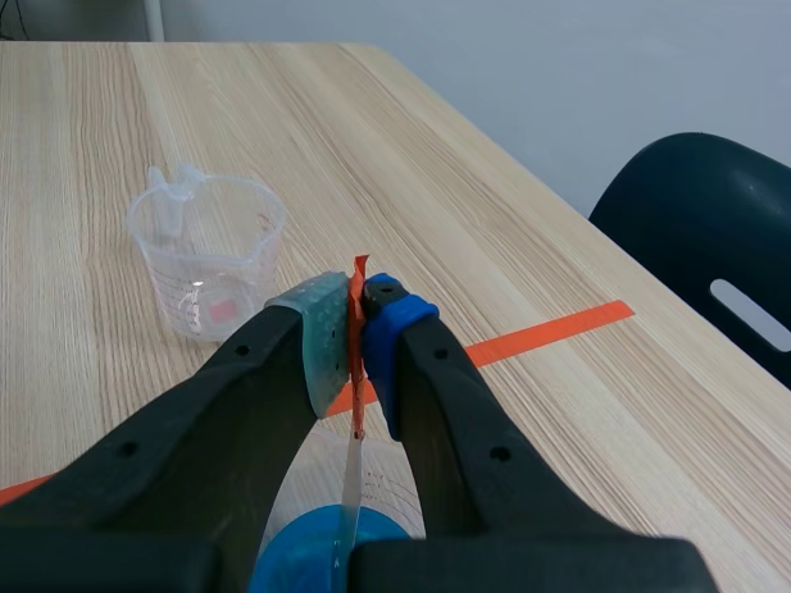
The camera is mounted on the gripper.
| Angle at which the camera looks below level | 44° |
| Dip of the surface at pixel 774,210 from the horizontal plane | 49° |
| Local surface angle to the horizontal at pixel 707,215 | 71° |
